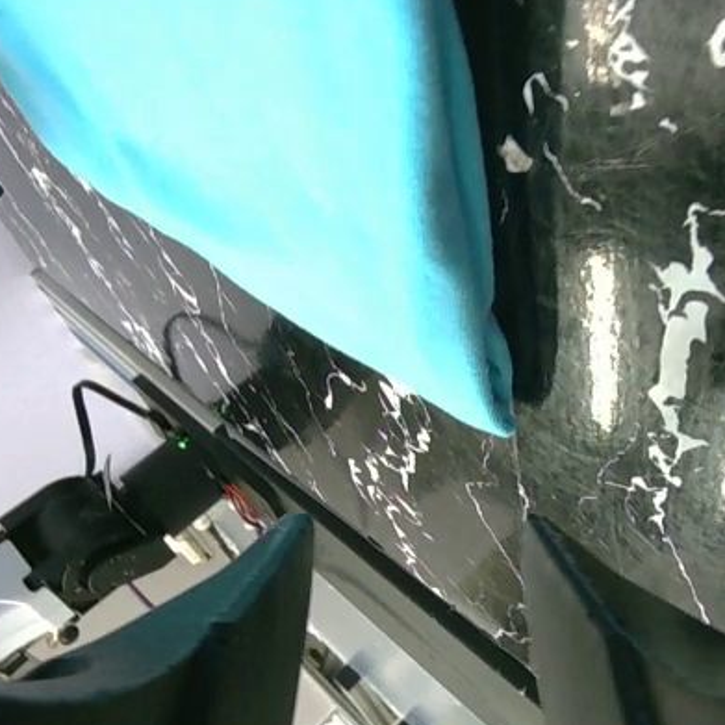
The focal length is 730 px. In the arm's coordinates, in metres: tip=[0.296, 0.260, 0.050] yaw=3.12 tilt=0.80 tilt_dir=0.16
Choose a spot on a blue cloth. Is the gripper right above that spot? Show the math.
Blue cloth: at (282, 123)
Where the gripper would land: (554, 402)
Offset right in the picture ≈ -0.067 m
Offset up in the picture ≈ 0.047 m
Picture right, in the arm's axes = (cos(yaw), sin(yaw)) = (cos(3.12), sin(3.12)) = (-1.000, 0.022)
Picture up, in the arm's axes = (-sin(yaw), cos(yaw)) = (-0.022, -1.000)
Move = offset right × picture right + offset up × picture up = -0.067 × (-1.000, 0.022) + 0.047 × (-0.022, -1.000) = (0.066, -0.048) m
Target = tip + move = (0.296, 0.260) + (0.066, -0.048) = (0.362, 0.212) m
Distance to move = √(0.066² + (-0.048)²) = 0.082 m
Lined up (within 0.02 m)? 0.082 ≥ 0.02, so no
